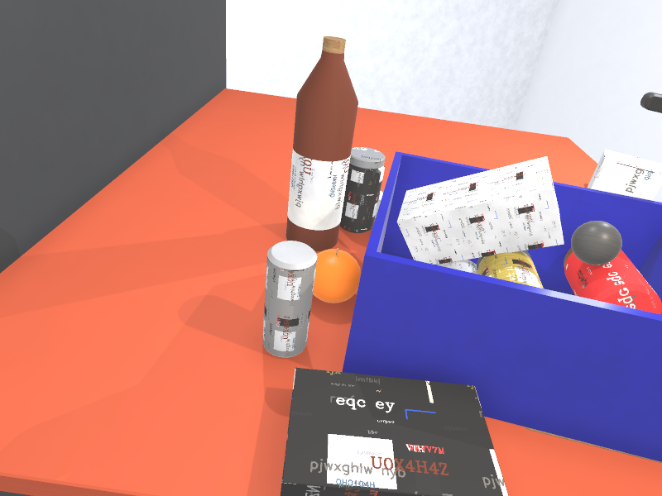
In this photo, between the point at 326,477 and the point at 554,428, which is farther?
the point at 554,428

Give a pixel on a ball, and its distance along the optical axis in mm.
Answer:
(596,242), 556 mm

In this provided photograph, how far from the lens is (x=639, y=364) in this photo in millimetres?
419

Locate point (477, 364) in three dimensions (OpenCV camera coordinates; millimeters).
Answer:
(149, 118, 460)

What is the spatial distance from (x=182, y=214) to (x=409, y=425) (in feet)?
1.754

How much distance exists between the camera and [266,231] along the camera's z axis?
766 mm

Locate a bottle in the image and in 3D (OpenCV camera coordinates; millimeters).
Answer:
(322, 150), at (-12, -139, 641)

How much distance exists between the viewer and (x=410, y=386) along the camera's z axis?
0.462 metres

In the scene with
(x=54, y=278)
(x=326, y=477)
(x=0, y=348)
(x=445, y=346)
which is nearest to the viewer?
(x=326, y=477)

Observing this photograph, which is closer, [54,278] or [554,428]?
[554,428]

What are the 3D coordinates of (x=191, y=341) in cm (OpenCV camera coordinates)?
(-16.5, 11.1, 53.6)

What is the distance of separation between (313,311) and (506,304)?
10.55 inches

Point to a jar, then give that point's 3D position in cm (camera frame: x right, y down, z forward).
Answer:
(362, 189), at (5.2, -9.6, 74.7)

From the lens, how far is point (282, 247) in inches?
19.09

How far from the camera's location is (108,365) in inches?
19.37

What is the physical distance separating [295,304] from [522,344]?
230 mm

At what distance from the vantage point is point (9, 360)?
1.581 feet

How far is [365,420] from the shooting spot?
42.1 cm

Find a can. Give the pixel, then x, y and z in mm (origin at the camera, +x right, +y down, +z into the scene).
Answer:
(288,298), at (-45, 53, 480)

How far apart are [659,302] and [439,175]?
1.032 ft

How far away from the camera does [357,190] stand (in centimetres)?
74.9
